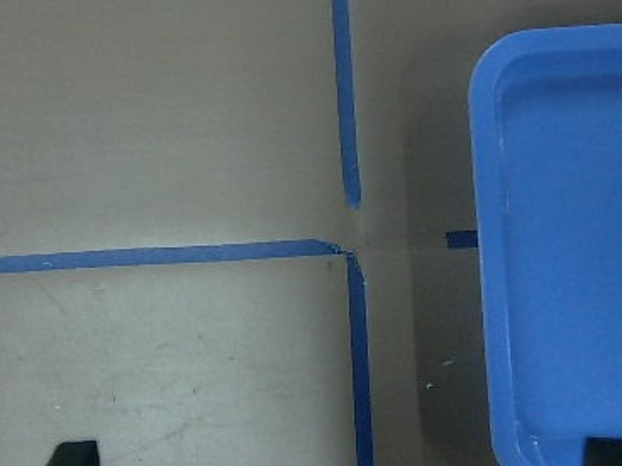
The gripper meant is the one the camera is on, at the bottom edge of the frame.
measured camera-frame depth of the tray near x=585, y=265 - 474 millimetres
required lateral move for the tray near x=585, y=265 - right
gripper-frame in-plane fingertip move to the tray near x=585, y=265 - right: 167 millimetres, down: 38 millimetres
